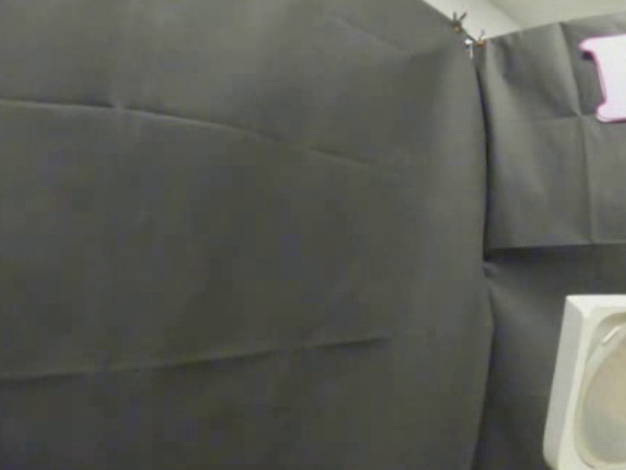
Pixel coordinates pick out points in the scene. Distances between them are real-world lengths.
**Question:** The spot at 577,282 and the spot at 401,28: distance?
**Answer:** 94.0 cm

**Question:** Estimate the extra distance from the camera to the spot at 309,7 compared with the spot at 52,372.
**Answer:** 43.5 cm

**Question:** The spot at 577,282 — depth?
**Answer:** 100.7 cm

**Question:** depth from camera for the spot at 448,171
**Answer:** 118.3 cm

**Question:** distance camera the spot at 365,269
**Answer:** 93.3 cm

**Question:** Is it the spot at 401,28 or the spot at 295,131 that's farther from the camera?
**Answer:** the spot at 401,28

